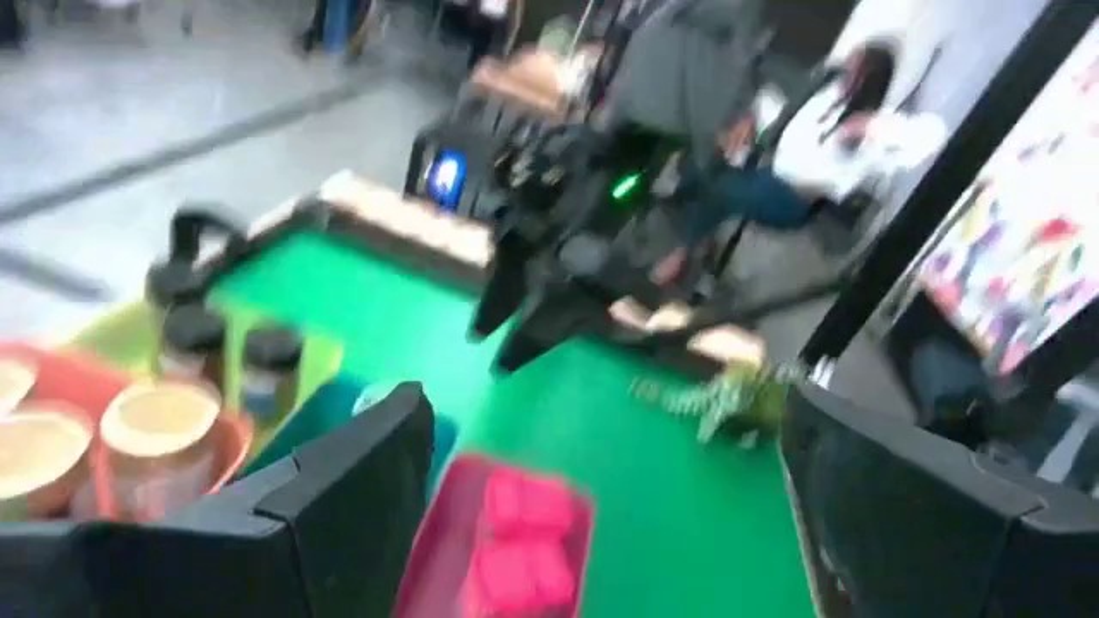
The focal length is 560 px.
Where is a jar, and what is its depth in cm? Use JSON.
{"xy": [272, 344], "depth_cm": 43.9}
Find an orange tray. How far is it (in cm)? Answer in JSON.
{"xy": [78, 380], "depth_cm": 40.8}
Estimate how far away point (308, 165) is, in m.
2.808
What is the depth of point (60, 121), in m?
2.377
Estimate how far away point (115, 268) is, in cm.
179.8
